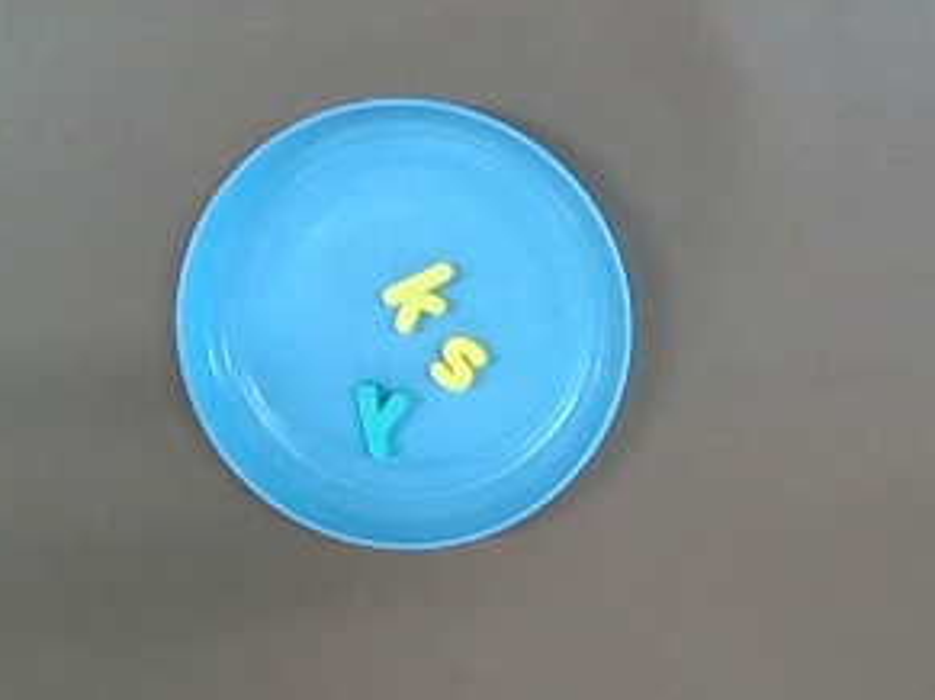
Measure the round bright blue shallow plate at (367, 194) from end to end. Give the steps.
True size ≈ 19.7 cm
Edge pixels: (178, 324), (631, 324)
Size in the image = 631 − 178 = 453 px
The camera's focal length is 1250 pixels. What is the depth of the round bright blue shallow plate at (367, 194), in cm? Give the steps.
Distance from the camera = focal length × true size / size in the image = 1250 × 19.7 / 453 = 54.4 cm
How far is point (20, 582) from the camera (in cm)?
58.0
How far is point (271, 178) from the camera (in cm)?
54.0
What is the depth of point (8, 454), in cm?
57.3
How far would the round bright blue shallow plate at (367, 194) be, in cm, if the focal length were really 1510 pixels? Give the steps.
Distance from the camera = focal length × true size / size in the image = 1510 × 19.7 / 453 = 65.7 cm
